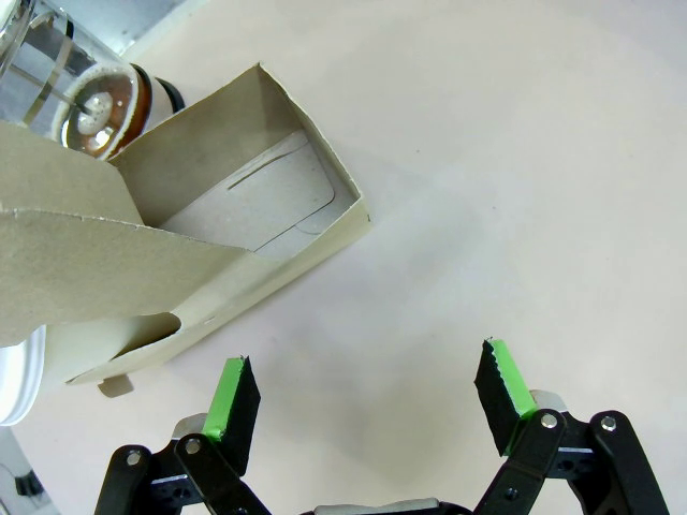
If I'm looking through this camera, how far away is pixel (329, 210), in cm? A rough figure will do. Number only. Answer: 24
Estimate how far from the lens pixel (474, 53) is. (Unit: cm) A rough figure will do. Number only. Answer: 24
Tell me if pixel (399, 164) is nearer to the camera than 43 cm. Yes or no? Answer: yes
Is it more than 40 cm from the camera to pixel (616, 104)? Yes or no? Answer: no
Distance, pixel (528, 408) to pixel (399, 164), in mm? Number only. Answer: 178
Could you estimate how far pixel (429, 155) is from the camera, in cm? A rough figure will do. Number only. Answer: 24
